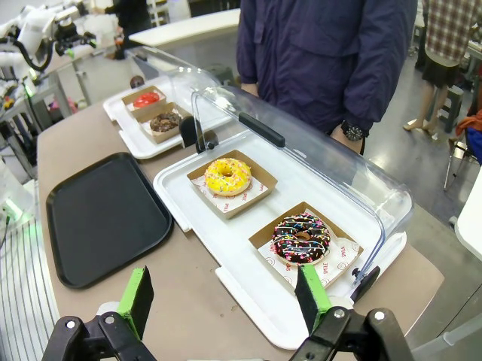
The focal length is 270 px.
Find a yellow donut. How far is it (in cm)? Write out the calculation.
Pixel: (228, 174)
Opposite edges: (205, 176), (250, 176)
Span in pixels = 250 - 205 = 45 px
Physical span: about 8.6 cm
Depth = focal length * physical span / span in pixels = 270 * 8.6 / 45 = 51.6 cm
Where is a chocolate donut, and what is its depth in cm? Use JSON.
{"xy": [300, 238], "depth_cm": 40.9}
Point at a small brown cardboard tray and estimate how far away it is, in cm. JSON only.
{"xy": [263, 182], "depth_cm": 53.2}
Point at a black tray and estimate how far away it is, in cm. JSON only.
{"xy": [108, 217], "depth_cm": 51.9}
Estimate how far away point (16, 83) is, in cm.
114.5
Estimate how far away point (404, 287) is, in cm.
36.2
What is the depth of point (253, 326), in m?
0.354
